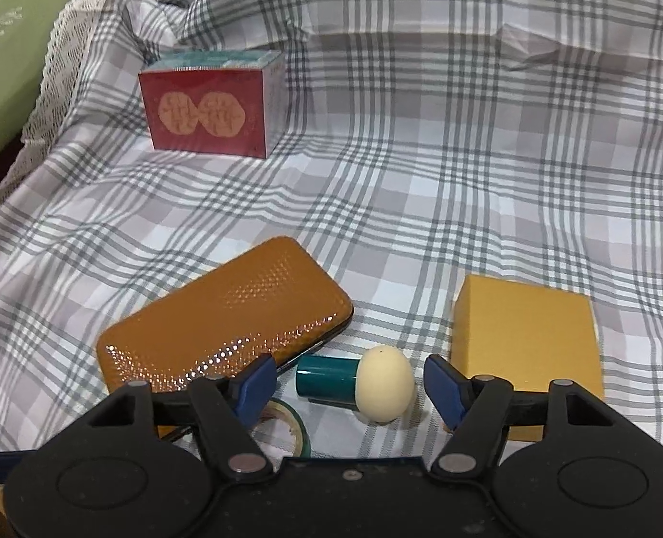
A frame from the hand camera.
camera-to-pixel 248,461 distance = 56 mm
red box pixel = 206,111
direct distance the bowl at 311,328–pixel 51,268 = Not in frame
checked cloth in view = Y
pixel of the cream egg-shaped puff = 386,389
